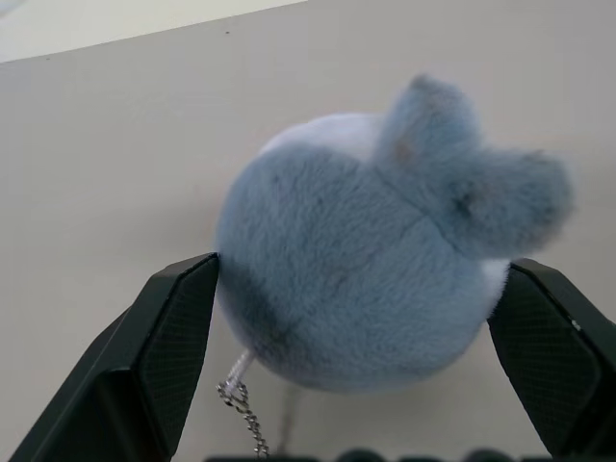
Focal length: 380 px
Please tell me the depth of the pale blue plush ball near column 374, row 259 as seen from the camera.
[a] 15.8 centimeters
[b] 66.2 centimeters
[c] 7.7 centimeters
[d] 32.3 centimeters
[c] 7.7 centimeters
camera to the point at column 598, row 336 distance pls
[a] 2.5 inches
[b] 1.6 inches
[a] 2.5 inches
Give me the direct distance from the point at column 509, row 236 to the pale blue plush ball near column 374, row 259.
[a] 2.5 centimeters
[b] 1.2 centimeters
[a] 2.5 centimeters
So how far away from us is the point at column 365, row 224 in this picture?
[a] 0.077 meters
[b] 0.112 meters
[a] 0.077 meters
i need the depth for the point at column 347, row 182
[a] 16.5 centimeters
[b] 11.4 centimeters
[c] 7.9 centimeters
[c] 7.9 centimeters
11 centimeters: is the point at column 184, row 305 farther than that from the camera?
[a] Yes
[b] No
[b] No
